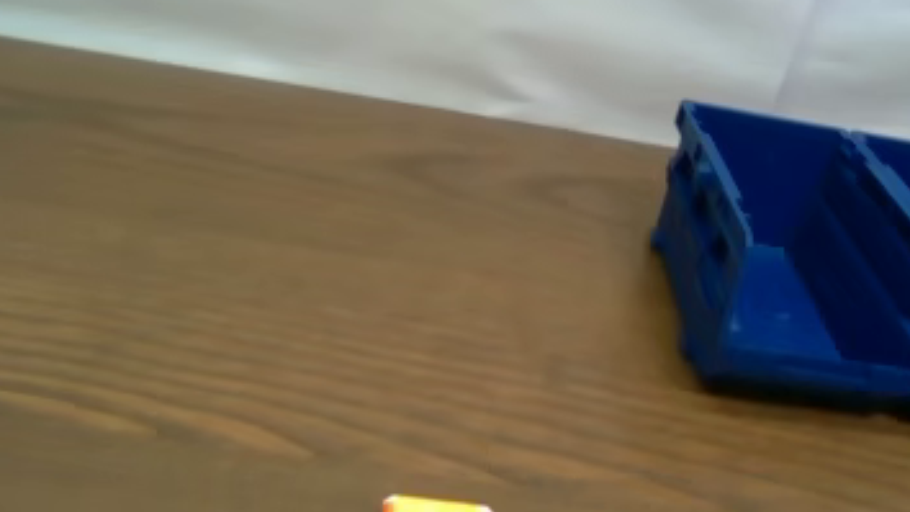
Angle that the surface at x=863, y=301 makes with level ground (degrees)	88
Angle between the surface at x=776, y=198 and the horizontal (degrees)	87
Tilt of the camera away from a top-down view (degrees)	57
